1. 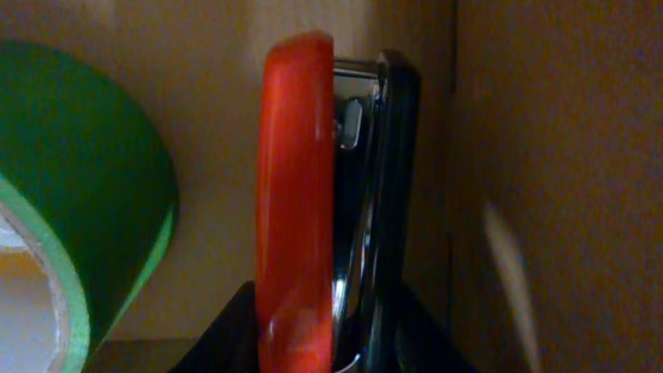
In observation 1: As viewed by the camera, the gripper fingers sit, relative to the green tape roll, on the right.
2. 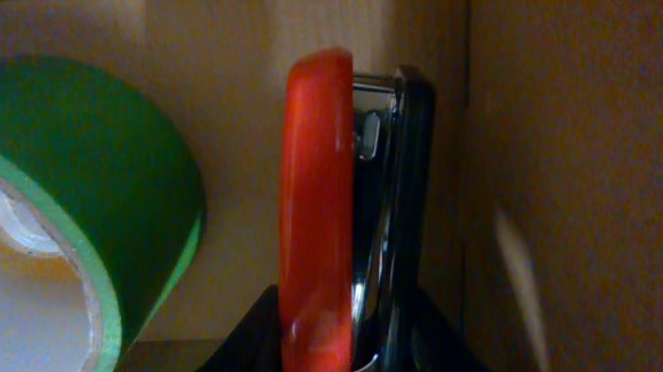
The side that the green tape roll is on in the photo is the left.
